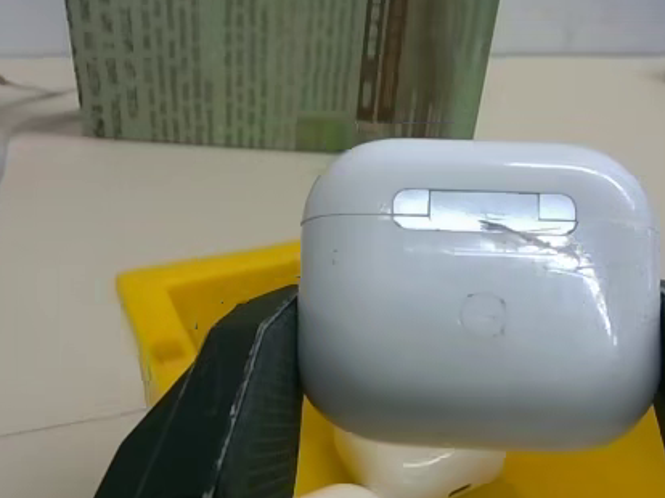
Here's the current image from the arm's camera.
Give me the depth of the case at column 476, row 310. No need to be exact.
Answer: 8 cm
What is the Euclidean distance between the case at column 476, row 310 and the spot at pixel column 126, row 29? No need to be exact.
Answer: 37 cm
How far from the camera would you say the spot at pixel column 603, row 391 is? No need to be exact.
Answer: 8 cm
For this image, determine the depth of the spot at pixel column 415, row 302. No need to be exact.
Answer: 8 cm
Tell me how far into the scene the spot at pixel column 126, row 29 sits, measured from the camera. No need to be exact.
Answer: 39 cm
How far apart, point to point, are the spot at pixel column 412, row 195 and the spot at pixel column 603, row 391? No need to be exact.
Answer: 4 cm
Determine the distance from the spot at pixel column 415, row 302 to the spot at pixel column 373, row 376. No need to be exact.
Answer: 1 cm
